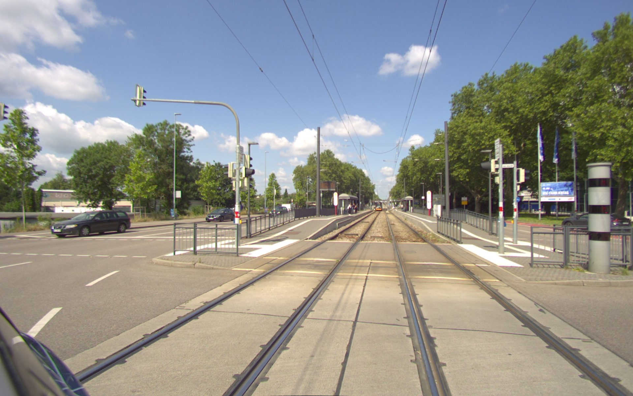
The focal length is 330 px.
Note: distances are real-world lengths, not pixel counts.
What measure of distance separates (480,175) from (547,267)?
50.8 metres

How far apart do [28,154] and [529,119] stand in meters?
50.9

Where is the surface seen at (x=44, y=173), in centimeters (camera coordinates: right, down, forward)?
(-2027, -176, 2496)

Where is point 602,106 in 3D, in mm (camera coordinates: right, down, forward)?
(25589, -7719, 28928)

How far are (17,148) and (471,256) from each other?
94.4 ft

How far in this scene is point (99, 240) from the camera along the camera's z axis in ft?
55.4

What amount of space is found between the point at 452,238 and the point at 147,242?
1458 cm

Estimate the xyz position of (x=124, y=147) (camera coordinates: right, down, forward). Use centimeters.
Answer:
(-3464, -882, 6085)

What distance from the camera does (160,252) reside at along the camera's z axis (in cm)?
1166

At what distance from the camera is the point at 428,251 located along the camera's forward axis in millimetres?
11340

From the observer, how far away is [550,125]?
41.4 metres

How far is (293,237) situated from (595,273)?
1141 cm

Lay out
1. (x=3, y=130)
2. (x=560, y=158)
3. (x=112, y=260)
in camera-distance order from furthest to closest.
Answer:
1. (x=560, y=158)
2. (x=3, y=130)
3. (x=112, y=260)

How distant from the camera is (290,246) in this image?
41.4ft

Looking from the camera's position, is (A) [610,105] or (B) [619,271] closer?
(B) [619,271]

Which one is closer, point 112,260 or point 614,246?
point 614,246

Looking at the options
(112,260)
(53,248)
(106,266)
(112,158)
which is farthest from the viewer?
(112,158)

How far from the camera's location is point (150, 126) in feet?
185

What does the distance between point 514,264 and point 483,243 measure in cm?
559

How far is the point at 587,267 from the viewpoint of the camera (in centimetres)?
808

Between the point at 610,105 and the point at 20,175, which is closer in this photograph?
the point at 20,175

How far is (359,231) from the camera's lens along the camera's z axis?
2256 cm

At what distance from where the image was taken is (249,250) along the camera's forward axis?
1124 cm
